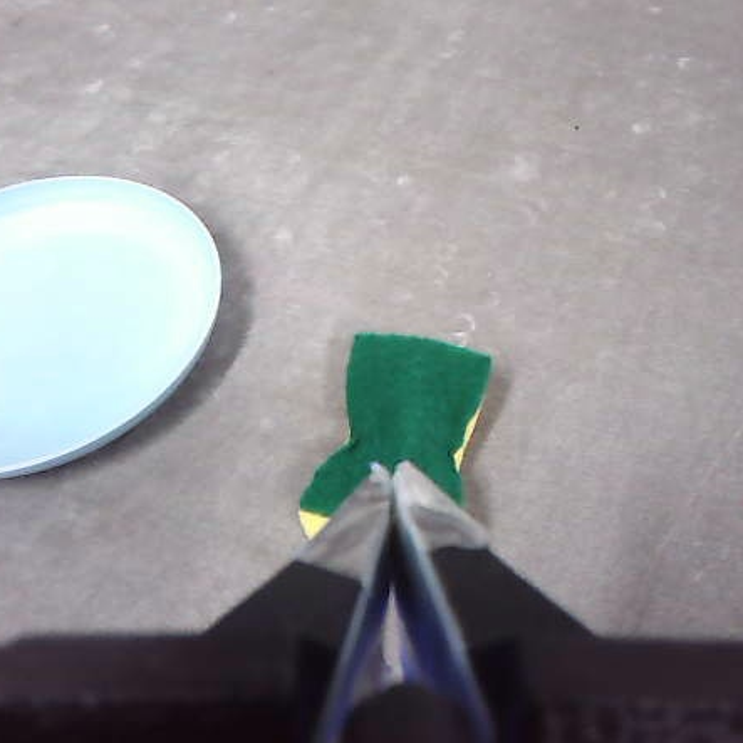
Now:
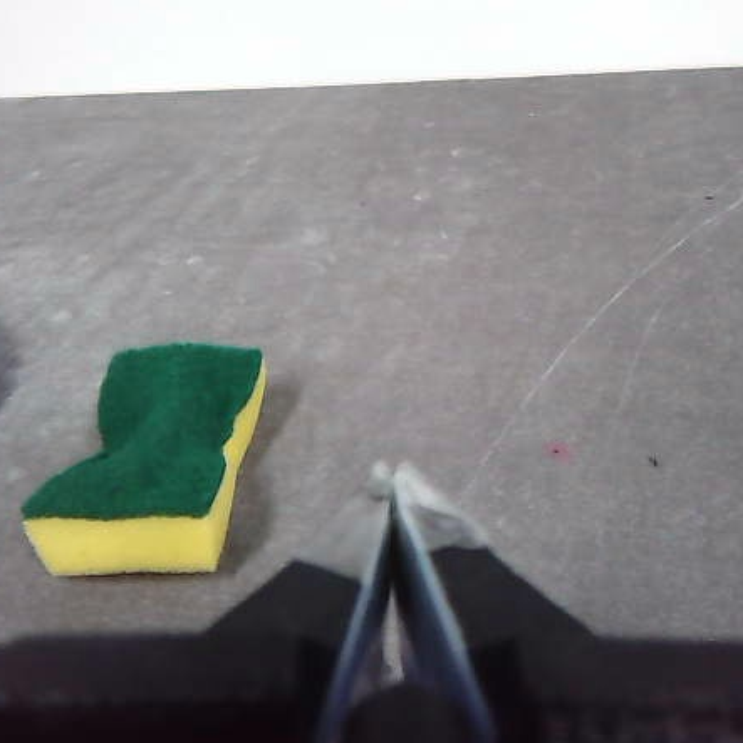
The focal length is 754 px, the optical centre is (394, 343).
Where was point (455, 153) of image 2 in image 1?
[682, 64]
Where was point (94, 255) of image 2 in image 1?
[305, 155]
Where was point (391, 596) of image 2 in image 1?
on the gripper
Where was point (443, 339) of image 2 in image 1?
[655, 343]
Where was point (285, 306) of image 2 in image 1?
[497, 264]
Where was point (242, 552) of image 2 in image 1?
hidden
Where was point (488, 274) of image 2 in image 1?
[707, 261]
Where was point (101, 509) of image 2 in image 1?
hidden
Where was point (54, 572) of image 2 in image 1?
hidden
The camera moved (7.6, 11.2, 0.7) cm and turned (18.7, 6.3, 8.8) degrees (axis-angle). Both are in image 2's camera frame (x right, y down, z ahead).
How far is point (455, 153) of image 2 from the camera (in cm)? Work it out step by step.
In image 1: (682, 64)
Lens distortion: small
Without the rotation = (682, 64) rotated by (-18.7, -6.3, -8.8) degrees = (551, 296)
Parallax in y = 296 - 153 = 143 px
Pixels from centre = 296 - 343 = -47 px
Depth = (focal length * move down - pixels from centre * move ahead) / parallax = (754 * 11.2 - (-47) * 0.7) / 143 = (8444.8 - (-32.9)) / 143 = 8477.7 / 143 = 59.3 cm
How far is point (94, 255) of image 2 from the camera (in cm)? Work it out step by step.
In image 1: (305, 155)
Lens distortion: small
Without the rotation = (305, 155) rotated by (-18.7, -6.3, -8.8) degrees = (213, 425)
Parallax in y = 425 - 255 = 170 px
Pixels from centre = 425 - 343 = 82 px
Depth = (focal length * move down - pixels from centre * move ahead) / parallax = (754 * 11.2 - 82 * 0.7) / 170 = (8444.8 - 57.4) / 170 = 8387.4 / 170 = 49.3 cm
